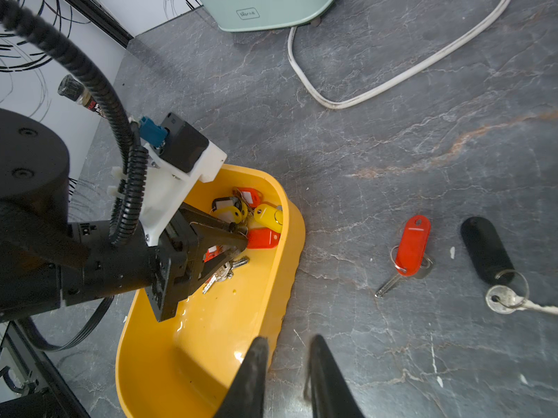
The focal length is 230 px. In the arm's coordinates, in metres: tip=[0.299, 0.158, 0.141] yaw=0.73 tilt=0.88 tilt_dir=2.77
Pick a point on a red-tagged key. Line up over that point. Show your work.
Red-tagged key: at (412, 246)
Where the gripper would land: (361, 310)
Error right in the picture ≈ 0.047 m
Error up in the picture ≈ 0.048 m
Picture right, in the arm's axes = (cos(yaw), sin(yaw)) = (cos(0.73), sin(0.73)) = (0.745, 0.667)
Picture up, in the arm's axes = (-sin(yaw), cos(yaw)) = (-0.667, 0.745)
Move = error right × picture right + error up × picture up = 0.047 × (0.745, 0.667) + 0.048 × (-0.667, 0.745) = (0.003, 0.067) m
Goal = tip + move = (0.299, 0.158) + (0.003, 0.067) = (0.302, 0.225) m
Distance to move = √(0.003² + 0.067²) = 0.067 m
Lined up before moving (within 0.02 m)? 0.067 ≥ 0.02, so no
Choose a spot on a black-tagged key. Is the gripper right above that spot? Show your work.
Black-tagged key: at (484, 249)
Where the gripper would land: (361, 310)
Error right in the picture ≈ 0.094 m
Error up in the picture ≈ 0.043 m
Picture right, in the arm's axes = (cos(yaw), sin(yaw)) = (cos(0.73), sin(0.73)) = (0.745, 0.667)
Picture up, in the arm's axes = (-sin(yaw), cos(yaw)) = (-0.667, 0.745)
Move = error right × picture right + error up × picture up = 0.094 × (0.745, 0.667) + 0.043 × (-0.667, 0.745) = (0.041, 0.095) m
Goal = tip + move = (0.299, 0.158) + (0.041, 0.095) = (0.340, 0.253) m
Distance to move = √(0.041² + 0.095²) = 0.103 m
Lined up (within 0.02 m)? 0.103 ≥ 0.02, so no
